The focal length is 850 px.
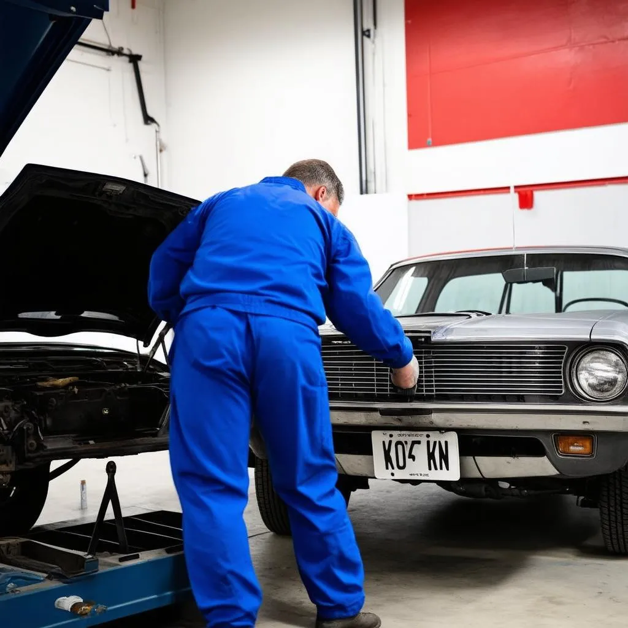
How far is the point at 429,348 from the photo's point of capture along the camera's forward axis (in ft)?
11.8

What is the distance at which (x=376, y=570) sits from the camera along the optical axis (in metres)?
3.70

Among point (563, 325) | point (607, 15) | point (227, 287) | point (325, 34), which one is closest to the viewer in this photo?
point (227, 287)

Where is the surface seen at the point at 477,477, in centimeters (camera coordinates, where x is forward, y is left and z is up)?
(349, -67, -67)

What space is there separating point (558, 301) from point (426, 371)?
1.06 meters

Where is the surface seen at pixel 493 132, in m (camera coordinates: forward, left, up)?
(9.41, -1.98, 2.00)

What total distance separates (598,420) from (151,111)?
1026 centimetres

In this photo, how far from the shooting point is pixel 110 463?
3049mm

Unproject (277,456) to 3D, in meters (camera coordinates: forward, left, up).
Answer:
(2.77, 0.12, -0.46)

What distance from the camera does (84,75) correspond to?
1151 cm

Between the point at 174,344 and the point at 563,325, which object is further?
the point at 563,325

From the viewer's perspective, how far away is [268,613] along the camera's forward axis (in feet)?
10.4

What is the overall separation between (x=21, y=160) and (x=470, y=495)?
866cm

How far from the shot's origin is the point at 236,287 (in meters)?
2.70

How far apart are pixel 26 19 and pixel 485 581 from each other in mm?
2707

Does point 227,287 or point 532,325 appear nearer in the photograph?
point 227,287

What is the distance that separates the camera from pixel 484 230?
30.9ft

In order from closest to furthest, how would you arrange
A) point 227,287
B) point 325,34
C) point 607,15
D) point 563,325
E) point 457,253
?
point 227,287, point 563,325, point 457,253, point 607,15, point 325,34

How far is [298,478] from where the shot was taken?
8.99 ft

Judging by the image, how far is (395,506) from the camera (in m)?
4.96

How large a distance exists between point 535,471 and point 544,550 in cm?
79

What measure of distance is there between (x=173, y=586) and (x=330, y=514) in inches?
24.6

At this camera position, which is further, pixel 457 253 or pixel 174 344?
pixel 457 253
